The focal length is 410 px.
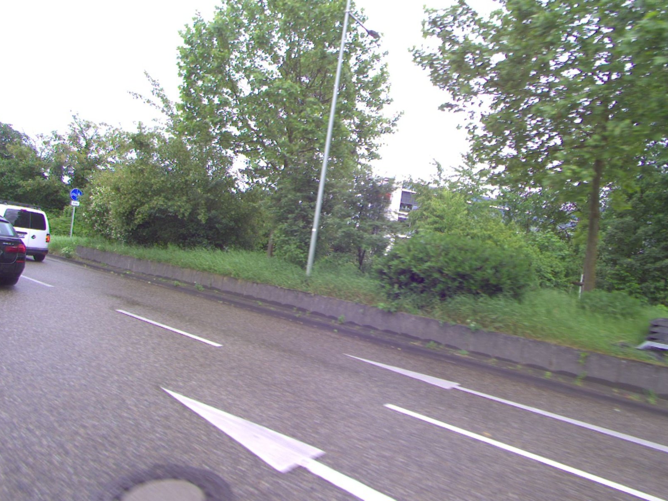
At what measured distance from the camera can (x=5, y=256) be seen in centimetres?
807

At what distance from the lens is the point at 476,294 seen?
28.3 ft

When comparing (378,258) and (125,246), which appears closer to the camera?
(378,258)

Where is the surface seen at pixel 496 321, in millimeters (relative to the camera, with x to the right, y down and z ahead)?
(3145, 1333, 7787)

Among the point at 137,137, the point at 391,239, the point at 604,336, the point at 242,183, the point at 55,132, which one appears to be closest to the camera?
the point at 604,336

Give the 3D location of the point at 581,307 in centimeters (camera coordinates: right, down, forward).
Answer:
(512, 114, 822)

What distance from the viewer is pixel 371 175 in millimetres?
10687

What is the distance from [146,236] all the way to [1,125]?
2485cm

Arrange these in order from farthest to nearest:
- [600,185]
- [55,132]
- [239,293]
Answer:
[55,132] → [239,293] → [600,185]

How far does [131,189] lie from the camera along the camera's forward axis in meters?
15.0

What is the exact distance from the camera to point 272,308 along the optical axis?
1072 cm

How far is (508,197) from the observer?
27.6 m

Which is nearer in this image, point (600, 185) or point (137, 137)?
point (600, 185)

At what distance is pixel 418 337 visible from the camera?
28.3 feet

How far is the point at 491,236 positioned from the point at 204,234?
12.1 metres

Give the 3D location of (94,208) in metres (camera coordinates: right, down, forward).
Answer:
(-9.90, -1.68, 17.80)

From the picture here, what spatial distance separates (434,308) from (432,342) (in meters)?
1.11

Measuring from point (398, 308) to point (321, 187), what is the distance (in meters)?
3.82

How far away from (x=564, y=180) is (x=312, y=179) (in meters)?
6.65

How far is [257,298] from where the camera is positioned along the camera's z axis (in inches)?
455

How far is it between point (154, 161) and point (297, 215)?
7.08 metres

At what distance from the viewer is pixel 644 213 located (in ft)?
77.6
